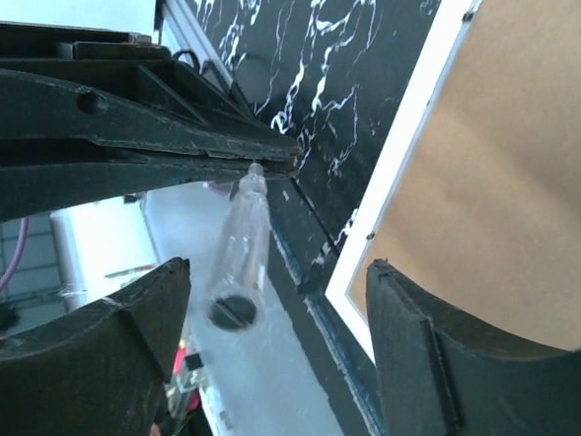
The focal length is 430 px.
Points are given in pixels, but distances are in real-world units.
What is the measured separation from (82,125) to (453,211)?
18.0 centimetres

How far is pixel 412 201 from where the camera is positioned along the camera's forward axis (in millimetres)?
251

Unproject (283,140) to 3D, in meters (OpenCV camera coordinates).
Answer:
(-0.003, -0.032, 0.177)

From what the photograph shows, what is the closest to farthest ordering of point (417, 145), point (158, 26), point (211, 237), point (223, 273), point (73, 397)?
point (73, 397) < point (223, 273) < point (417, 145) < point (211, 237) < point (158, 26)

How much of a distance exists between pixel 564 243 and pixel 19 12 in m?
0.71

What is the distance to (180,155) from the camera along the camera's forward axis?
16.9 centimetres

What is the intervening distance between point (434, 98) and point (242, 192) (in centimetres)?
14.0

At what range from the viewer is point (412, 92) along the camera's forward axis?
9.21 inches

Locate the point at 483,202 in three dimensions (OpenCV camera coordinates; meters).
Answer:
(0.096, -0.008, 0.210)

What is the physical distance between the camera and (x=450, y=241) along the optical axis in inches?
9.09

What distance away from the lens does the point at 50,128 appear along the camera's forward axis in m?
0.15

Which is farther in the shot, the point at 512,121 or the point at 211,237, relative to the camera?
the point at 211,237

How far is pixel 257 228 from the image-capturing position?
0.11m

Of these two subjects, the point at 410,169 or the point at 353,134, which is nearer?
the point at 410,169

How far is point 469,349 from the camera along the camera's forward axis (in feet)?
0.21

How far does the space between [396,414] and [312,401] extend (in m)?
0.36

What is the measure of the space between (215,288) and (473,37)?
0.18 meters

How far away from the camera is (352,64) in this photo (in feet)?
1.02

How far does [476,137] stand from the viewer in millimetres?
208

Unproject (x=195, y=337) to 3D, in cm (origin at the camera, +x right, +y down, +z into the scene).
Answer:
(-17.5, 22.2, 79.5)

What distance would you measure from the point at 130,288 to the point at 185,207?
0.63 m

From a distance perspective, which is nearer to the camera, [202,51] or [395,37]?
[395,37]

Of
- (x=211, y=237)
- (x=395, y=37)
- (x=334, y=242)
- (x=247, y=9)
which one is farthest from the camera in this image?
(x=211, y=237)
